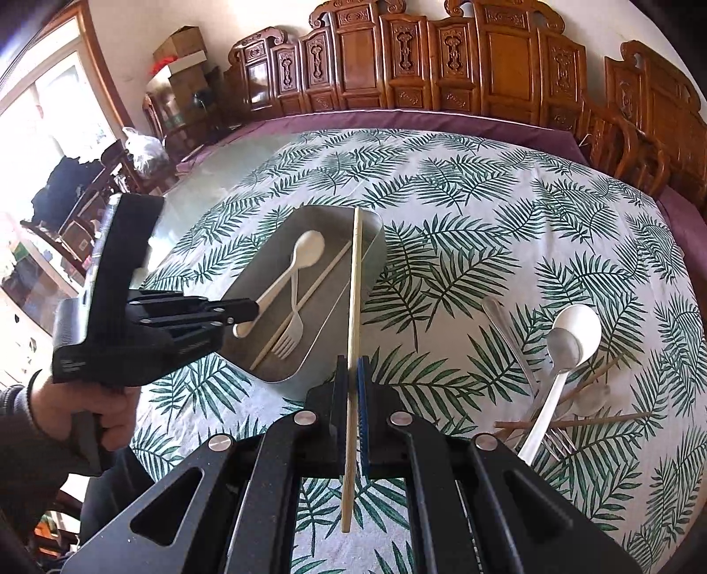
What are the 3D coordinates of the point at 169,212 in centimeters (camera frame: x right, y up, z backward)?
(-48.6, 22.9, -58.0)

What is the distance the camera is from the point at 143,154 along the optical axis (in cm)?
123.2

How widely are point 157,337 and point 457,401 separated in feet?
0.733

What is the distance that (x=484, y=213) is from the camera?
33.5 centimetres

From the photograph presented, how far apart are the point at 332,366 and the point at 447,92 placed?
122.3cm

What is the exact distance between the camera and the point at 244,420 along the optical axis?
0.231 m

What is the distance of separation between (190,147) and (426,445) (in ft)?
6.341

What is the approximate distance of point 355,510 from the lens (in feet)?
0.551

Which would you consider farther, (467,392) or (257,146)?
(257,146)

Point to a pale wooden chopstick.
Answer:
(355, 309)

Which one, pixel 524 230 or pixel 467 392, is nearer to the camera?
pixel 467 392

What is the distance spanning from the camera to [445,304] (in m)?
0.265

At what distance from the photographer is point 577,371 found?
0.617 ft

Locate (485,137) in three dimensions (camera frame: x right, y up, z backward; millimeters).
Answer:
(443, 532, -708)

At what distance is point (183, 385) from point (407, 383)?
0.252 m

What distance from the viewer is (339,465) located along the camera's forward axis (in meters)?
0.065

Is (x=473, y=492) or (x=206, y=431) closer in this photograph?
(x=473, y=492)

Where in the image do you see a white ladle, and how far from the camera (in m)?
[561,371], 0.180 m

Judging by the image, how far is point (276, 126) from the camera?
1.198m
